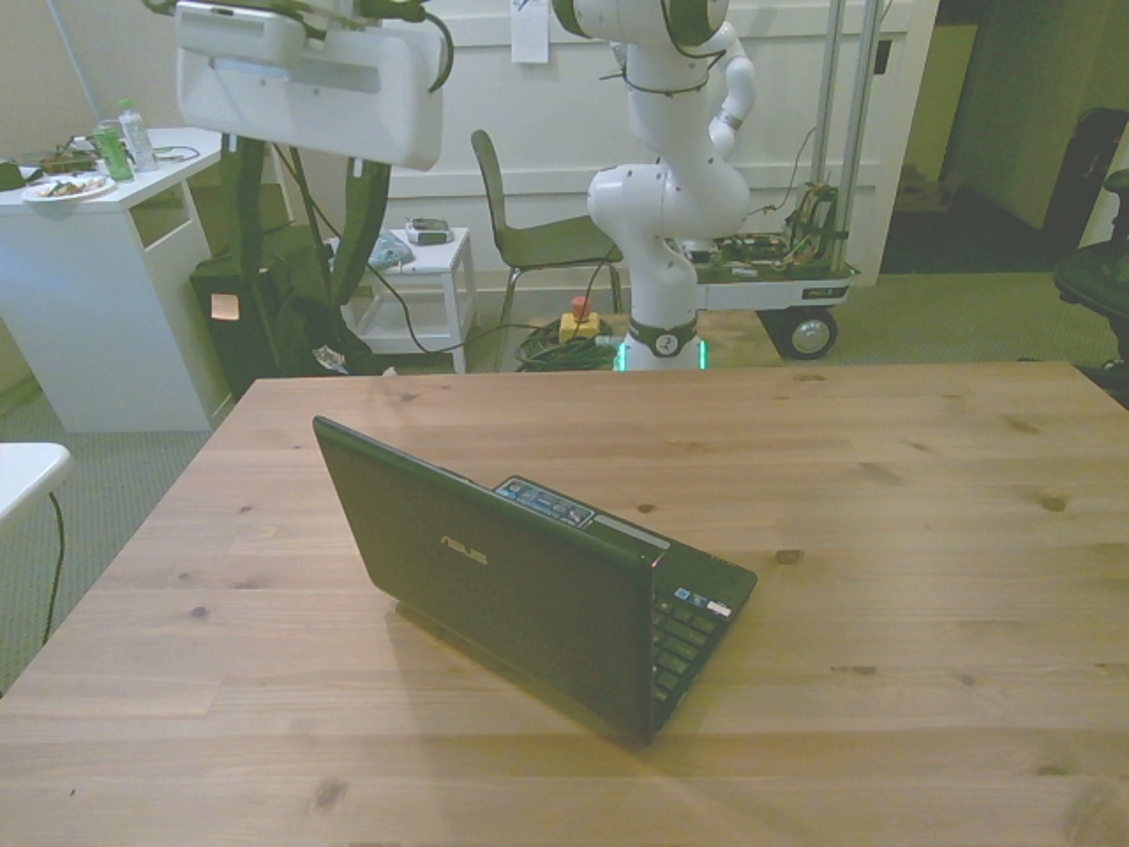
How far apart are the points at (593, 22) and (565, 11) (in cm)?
3.8
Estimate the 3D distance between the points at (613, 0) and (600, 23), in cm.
3.6
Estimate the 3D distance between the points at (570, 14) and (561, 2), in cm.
1.6
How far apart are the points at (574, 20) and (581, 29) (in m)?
0.016
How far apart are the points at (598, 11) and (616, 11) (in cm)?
2.4
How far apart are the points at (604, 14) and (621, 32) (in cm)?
2.9
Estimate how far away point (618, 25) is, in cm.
80.5
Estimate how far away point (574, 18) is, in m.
0.826
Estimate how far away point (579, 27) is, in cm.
84.0
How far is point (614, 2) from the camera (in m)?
0.782
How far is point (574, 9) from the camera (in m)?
0.815
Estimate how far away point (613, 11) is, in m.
0.791
